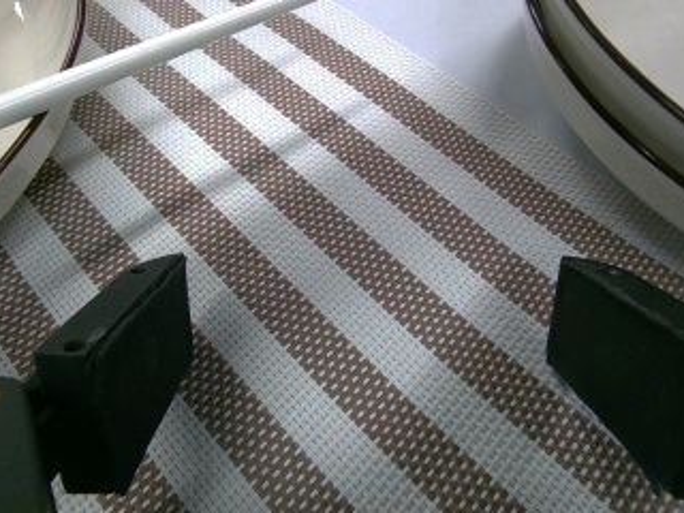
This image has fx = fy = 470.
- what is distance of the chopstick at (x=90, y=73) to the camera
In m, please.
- Approx. 0.088 m.
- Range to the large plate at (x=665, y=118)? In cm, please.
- Approx. 8.4 cm.
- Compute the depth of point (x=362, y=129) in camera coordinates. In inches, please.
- Approx. 5.2 in.
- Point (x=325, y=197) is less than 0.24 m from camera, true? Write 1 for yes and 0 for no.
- 1
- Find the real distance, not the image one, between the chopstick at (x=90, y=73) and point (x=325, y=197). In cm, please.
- Approx. 5.8 cm.
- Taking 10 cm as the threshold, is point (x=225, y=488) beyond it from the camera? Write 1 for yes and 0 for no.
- 0
